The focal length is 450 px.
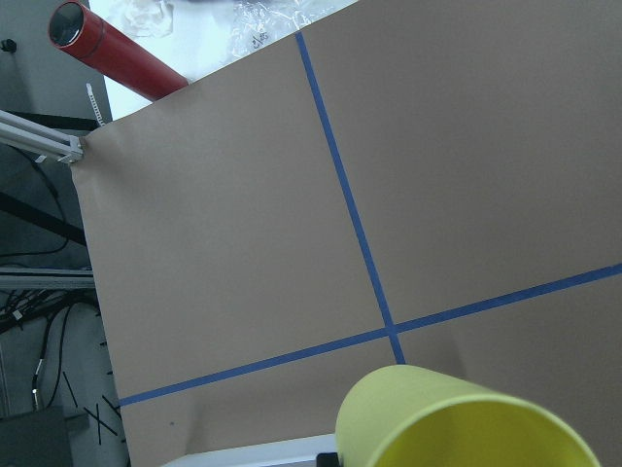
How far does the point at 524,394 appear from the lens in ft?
1.518

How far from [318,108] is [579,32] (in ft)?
0.976

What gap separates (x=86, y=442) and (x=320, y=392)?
4.359 ft

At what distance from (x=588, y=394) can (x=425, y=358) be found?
159mm

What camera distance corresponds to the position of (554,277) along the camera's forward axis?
464mm

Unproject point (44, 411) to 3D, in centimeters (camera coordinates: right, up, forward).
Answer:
(-82.5, -53.9, 138.9)

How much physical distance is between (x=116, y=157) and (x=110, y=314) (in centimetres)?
23.1

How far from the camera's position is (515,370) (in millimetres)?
468

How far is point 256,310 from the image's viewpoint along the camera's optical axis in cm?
57.2

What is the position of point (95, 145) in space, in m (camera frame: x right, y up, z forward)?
(-0.327, 0.137, 0.685)

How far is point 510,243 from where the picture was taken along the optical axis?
48.2 cm

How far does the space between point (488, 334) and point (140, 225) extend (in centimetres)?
47.6

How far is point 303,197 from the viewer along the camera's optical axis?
0.565 m

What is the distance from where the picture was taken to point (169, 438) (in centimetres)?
59.6

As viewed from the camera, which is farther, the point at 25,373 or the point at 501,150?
the point at 25,373

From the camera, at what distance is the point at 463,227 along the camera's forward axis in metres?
0.499

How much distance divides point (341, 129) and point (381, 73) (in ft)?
0.269

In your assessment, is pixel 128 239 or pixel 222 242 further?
pixel 128 239

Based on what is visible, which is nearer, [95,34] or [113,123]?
[95,34]

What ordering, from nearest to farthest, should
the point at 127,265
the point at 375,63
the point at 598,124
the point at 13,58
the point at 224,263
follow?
the point at 598,124 → the point at 375,63 → the point at 224,263 → the point at 127,265 → the point at 13,58

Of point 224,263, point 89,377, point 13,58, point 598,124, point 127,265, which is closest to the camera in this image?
point 598,124

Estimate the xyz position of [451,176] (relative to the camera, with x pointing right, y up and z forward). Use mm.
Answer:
(157, 67, 509)

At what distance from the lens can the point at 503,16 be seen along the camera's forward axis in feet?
1.664
